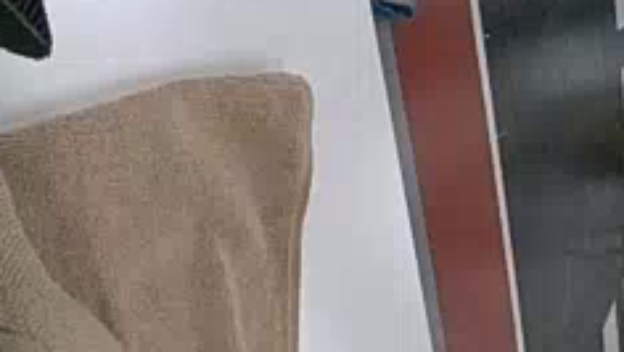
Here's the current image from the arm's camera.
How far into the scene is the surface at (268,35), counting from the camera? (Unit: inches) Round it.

17 in

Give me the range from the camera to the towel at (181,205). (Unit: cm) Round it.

35 cm

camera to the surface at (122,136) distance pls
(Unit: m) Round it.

0.32 m

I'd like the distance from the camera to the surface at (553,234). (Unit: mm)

3889 mm

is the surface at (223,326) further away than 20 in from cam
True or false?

false

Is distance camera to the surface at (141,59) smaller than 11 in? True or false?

false

